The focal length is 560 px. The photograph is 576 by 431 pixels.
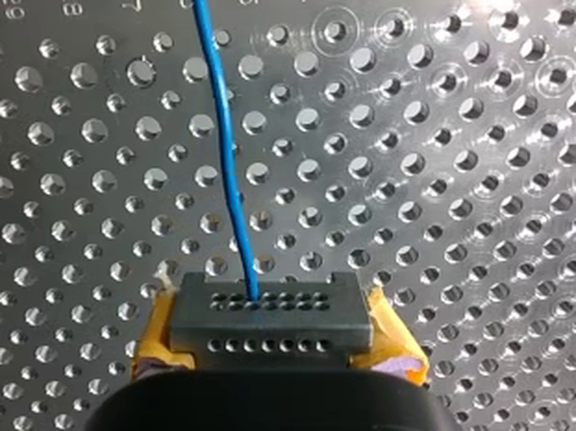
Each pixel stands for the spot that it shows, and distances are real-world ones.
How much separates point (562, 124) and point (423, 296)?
87 millimetres

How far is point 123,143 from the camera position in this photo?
0.21 meters

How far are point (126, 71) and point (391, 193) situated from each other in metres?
0.11

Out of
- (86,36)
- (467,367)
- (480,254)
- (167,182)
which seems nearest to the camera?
(86,36)

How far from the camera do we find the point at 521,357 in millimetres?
261

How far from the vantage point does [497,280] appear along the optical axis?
0.798 feet

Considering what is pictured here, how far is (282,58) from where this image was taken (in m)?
0.20

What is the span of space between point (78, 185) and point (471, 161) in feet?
0.51

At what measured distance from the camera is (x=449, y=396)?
0.27m

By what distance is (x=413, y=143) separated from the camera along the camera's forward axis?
216mm

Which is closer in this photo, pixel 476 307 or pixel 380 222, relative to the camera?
pixel 380 222

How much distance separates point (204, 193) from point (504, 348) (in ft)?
0.50

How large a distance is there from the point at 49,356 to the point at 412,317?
165 millimetres

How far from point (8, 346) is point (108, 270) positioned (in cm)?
6.2

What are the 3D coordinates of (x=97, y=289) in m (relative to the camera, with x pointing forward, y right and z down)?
(0.236, -0.082, 0.032)

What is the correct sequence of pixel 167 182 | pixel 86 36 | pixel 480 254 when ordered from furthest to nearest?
pixel 480 254, pixel 167 182, pixel 86 36

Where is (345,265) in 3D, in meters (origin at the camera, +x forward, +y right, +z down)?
(0.237, 0.024, 0.021)

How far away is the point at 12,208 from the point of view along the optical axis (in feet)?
0.71

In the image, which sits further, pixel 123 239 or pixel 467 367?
pixel 467 367

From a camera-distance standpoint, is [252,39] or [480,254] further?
[480,254]

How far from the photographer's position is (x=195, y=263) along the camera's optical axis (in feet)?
0.76

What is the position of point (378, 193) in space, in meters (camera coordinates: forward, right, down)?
(0.225, 0.036, -0.009)

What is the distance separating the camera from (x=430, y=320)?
250 mm
